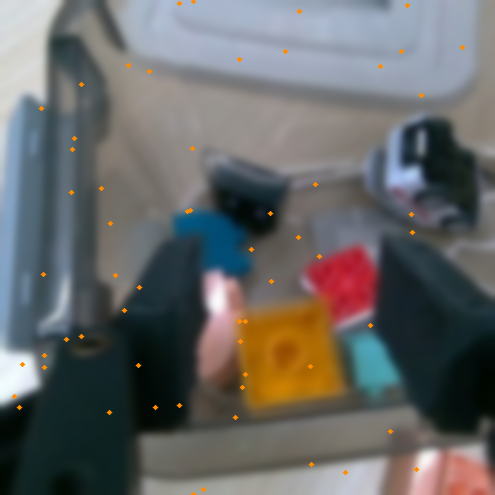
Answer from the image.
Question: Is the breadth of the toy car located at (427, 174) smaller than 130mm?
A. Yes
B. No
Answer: A

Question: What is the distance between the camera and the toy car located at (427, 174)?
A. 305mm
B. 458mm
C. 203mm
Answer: C

